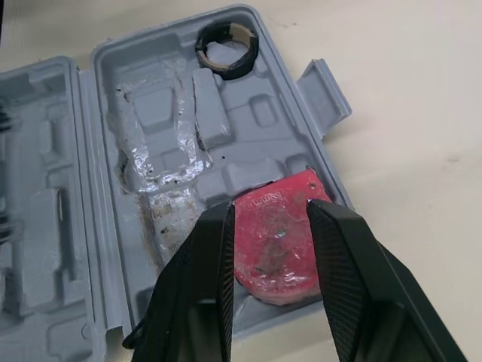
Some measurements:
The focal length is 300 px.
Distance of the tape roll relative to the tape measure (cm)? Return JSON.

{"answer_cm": 11.3}

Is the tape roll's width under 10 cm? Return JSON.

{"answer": true}

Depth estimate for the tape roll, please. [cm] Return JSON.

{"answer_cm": 19.4}

